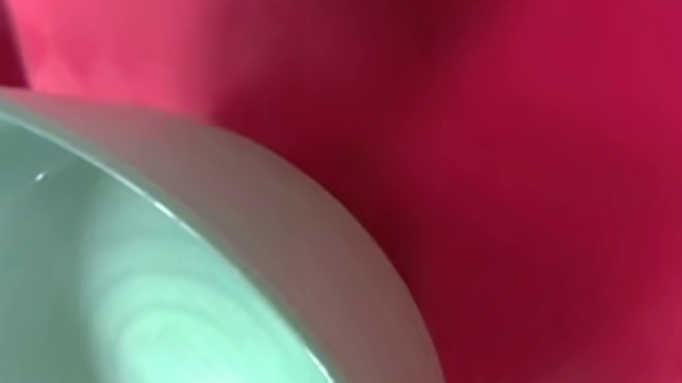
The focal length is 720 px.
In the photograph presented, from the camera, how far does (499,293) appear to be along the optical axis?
11.4 centimetres

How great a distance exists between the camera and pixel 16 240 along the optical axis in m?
0.14

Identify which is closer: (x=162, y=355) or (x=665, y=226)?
(x=665, y=226)

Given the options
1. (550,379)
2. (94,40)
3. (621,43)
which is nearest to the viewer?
(621,43)

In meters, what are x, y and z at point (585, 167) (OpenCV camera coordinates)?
(0.034, -0.003, 0.097)

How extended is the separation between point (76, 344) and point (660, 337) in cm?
10.6

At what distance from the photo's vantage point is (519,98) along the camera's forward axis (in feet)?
0.33

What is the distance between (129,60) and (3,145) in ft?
0.12

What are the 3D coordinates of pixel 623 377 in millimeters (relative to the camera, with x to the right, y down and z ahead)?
(43, 29, 104)

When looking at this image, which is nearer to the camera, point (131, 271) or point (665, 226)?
point (665, 226)

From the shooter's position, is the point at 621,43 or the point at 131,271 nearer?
the point at 621,43

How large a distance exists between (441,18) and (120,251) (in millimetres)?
71

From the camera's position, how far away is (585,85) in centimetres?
9.3

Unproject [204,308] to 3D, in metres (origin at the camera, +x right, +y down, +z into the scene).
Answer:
(-0.024, 0.021, 0.132)

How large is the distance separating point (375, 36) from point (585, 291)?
50 mm

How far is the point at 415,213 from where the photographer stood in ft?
0.39

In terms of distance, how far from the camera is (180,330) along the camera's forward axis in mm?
136

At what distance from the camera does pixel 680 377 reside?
3.86 inches

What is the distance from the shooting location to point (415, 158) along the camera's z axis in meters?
0.12

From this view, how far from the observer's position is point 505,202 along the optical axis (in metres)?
0.11

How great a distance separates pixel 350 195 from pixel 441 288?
0.02m

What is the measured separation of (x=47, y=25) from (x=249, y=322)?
8.1 centimetres

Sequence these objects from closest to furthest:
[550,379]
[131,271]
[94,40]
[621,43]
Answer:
[621,43], [550,379], [131,271], [94,40]
